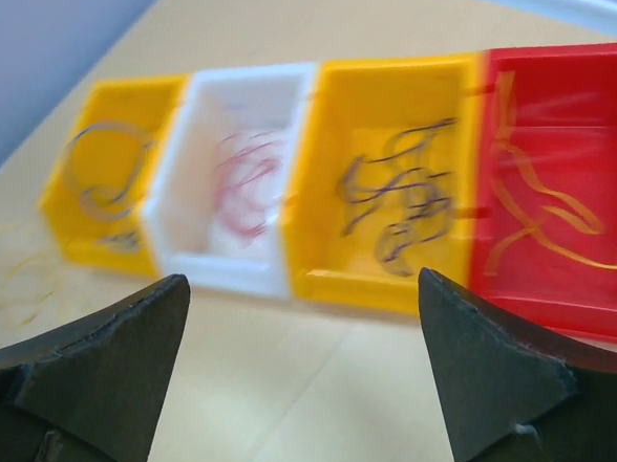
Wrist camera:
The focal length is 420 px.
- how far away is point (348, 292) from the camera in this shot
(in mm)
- 286 mm
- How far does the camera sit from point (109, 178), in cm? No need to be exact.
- 42 cm
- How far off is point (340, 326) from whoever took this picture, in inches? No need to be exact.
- 13 in
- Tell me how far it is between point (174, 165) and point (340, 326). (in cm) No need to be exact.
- 19 cm
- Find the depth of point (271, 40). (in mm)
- 465 mm
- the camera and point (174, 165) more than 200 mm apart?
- yes
